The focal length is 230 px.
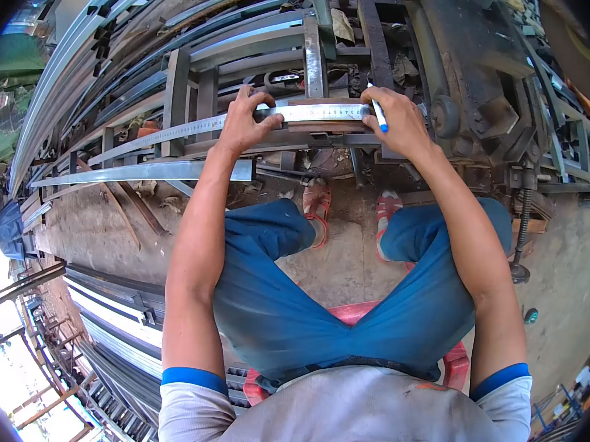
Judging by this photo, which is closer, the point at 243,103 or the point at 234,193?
the point at 243,103

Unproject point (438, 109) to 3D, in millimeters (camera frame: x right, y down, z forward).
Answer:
(296, -232, 357)

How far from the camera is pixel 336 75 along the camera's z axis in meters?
0.675

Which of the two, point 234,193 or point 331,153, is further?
point 234,193

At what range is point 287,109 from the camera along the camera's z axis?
385mm

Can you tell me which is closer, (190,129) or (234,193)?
(190,129)

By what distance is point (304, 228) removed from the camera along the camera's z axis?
0.648 meters

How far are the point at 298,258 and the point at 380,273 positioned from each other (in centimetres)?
31.5

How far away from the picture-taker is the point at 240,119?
0.349m

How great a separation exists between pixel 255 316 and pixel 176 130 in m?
0.445

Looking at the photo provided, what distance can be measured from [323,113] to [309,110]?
25 mm

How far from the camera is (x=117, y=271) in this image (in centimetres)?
119.9

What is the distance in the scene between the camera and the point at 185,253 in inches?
11.54

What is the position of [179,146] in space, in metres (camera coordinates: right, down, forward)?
(-0.307, -0.199, 0.523)

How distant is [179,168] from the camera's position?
634 mm

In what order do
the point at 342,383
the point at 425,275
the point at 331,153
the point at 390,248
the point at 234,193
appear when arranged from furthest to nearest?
the point at 234,193
the point at 331,153
the point at 390,248
the point at 425,275
the point at 342,383

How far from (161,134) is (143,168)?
29.7 cm

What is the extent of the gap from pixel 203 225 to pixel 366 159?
592 mm

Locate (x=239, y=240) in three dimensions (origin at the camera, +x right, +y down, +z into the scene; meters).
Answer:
(-0.105, 0.036, 0.422)

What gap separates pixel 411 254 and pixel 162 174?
0.802 meters

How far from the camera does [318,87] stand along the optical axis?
372 mm

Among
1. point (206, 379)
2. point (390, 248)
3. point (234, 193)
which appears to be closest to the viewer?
point (206, 379)

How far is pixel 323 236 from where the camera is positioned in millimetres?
740
